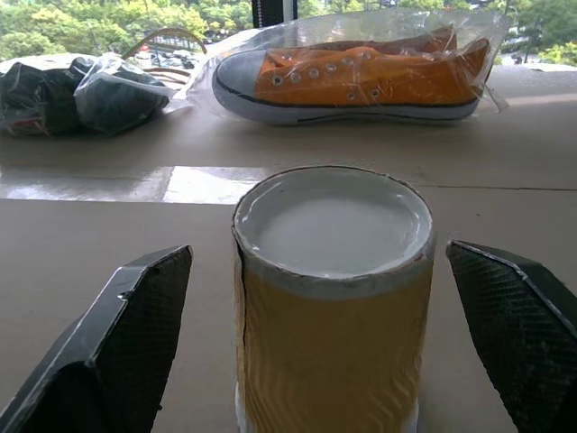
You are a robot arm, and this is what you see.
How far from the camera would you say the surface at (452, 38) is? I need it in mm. Somewhere near 350mm.
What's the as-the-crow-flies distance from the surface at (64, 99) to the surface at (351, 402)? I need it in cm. Somewhere around 40cm.
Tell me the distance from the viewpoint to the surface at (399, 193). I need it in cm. I'd estimate 10cm.
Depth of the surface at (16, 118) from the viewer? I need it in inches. Maybe 14in.
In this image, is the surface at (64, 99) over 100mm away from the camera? Yes.
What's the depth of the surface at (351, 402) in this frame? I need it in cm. That's 8cm.
